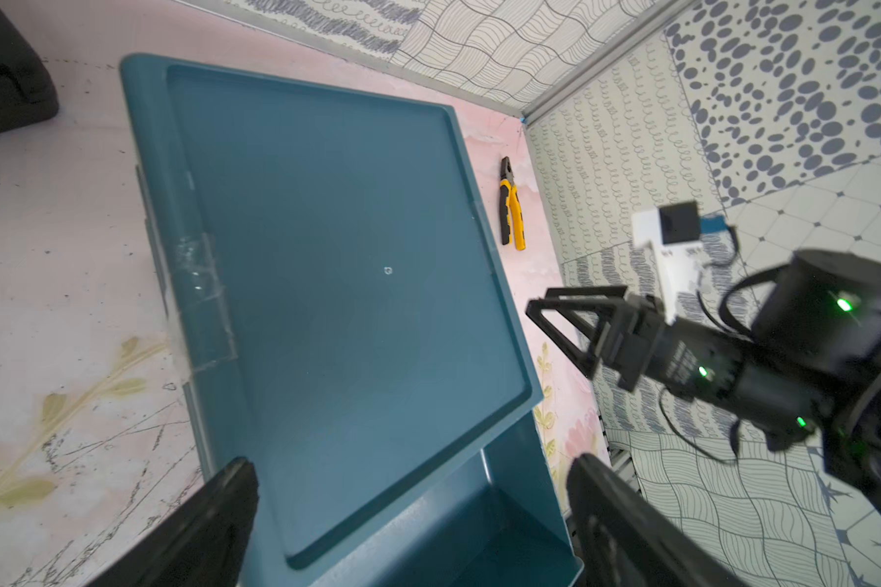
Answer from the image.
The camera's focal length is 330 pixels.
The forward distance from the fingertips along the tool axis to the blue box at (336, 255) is 8.9 centimetres.
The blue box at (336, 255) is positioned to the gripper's left.
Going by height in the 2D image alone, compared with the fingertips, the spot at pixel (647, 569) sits lower.
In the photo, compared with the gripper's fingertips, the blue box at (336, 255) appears higher.
